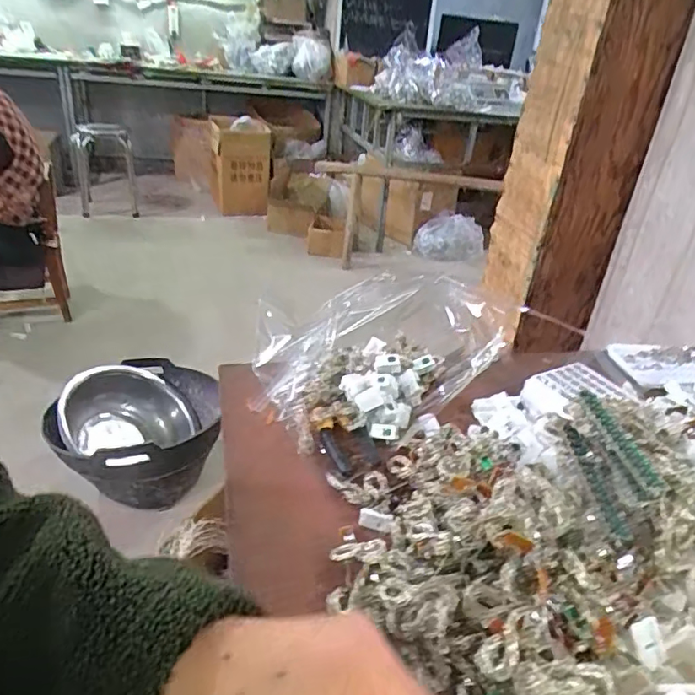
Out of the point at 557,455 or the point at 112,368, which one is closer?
the point at 557,455

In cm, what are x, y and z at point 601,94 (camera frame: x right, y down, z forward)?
(51.7, -51.6, 115.1)

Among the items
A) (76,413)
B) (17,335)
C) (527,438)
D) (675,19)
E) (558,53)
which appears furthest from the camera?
(17,335)

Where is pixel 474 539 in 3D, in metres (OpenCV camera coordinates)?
(0.090, 0.137, 0.402)

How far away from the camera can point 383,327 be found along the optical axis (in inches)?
28.56

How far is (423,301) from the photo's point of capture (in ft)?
2.302

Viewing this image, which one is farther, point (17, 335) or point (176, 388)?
point (17, 335)

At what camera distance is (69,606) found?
22.5 cm

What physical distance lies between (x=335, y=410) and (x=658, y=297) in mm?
913

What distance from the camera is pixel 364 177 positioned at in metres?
2.872

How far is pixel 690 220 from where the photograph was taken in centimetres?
109.1

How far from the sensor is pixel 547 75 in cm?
124.1

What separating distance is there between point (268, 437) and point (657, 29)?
1115mm

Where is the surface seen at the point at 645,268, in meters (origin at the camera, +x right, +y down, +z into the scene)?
(0.637, -0.169, 1.209)

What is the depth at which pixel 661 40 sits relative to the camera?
1.109 meters

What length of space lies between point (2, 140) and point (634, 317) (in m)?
1.815

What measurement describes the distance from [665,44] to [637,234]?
1.211 feet

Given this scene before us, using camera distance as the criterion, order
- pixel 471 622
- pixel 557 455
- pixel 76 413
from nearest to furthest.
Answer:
pixel 471 622 < pixel 557 455 < pixel 76 413

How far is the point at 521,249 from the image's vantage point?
4.542 ft

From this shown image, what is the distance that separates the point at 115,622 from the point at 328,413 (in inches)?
14.23

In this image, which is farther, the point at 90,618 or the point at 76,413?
the point at 76,413

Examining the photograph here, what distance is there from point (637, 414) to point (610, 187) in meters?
0.905

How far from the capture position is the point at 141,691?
0.203 metres
